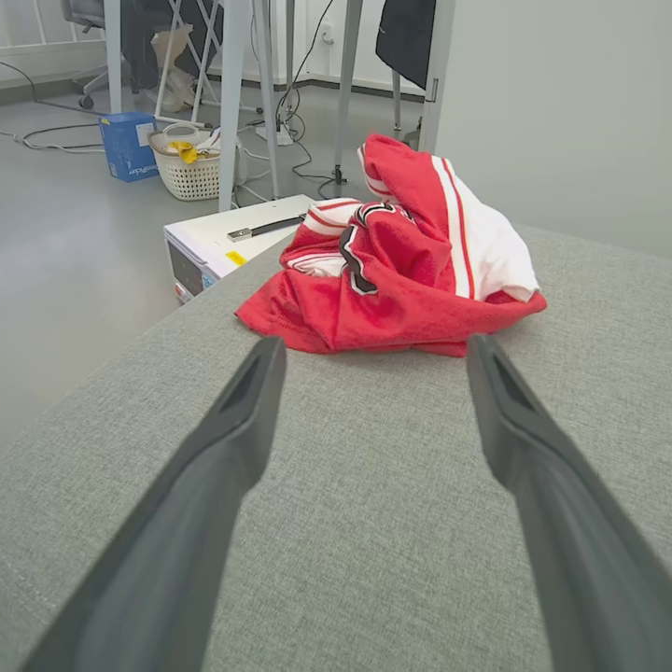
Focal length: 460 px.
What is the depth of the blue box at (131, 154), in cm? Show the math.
True span ~ 18.8 cm
Edges: (125, 112), (135, 180)
Span in the image = sqrt((135 - 125)**2 + (180 - 112)**2) = 69 px
Depth = focal length * true span / span in the image = 460 * 18.8 / 69 = 125.3 cm
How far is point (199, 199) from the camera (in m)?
1.277
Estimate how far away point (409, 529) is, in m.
0.197
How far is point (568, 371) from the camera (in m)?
0.273
